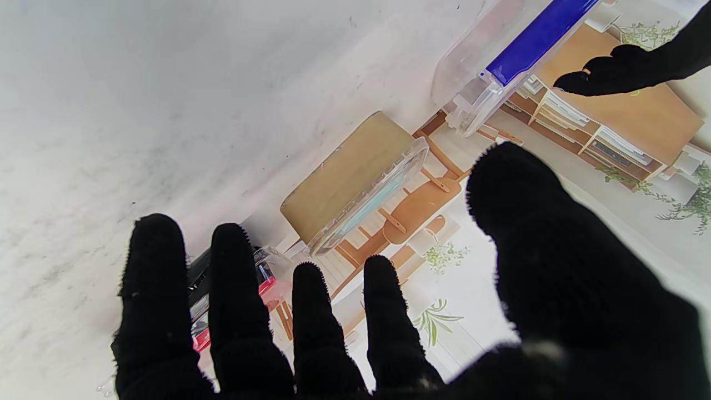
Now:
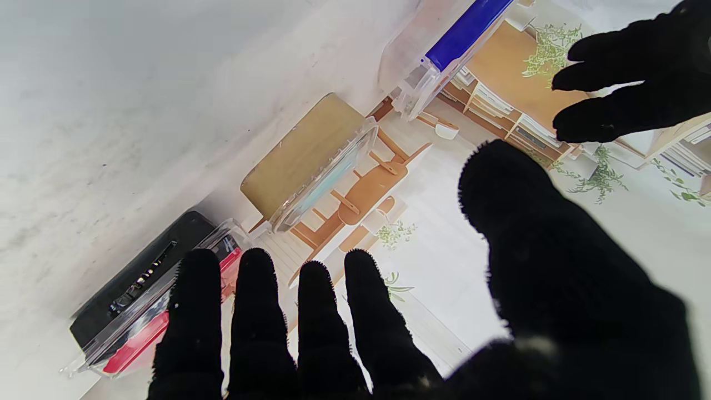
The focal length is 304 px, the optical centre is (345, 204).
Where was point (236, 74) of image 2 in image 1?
[271, 103]
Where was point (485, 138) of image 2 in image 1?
[554, 153]
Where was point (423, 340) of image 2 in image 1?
hidden
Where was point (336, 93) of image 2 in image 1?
[384, 111]
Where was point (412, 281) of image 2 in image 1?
[460, 309]
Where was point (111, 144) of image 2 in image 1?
[140, 183]
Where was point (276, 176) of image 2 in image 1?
[316, 199]
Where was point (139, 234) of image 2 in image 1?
hidden
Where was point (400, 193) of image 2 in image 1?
[452, 213]
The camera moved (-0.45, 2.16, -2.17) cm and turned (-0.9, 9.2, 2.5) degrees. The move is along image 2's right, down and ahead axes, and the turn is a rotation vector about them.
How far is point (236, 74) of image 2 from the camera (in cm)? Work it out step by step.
In image 1: (271, 103)
Lens distortion: small
Corrected for the turn = (271, 103) rotated by (0.9, -9.2, -2.5) degrees = (211, 96)
Parallax in x = 211 − 236 = -25 px
Pixels from centre = 211 − 345 = -134 px
Depth = (focal length × move right − pixels from centre × move ahead) / parallax = (304 × (-0.45) − (-134) × (-2.17)) / (-25) = (-136.8 − 290.78) / (-25) = -427.58 / (-25) = 17.1 cm
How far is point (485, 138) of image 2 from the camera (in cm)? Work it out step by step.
In image 1: (554, 153)
Lens distortion: small
Corrected for the turn = (554, 153) rotated by (0.9, -9.2, -2.5) degrees = (487, 145)
Parallax in y = 145 − 138 = 7 px, too small to triangulate
Depth by eye ≈ 69.7 cm
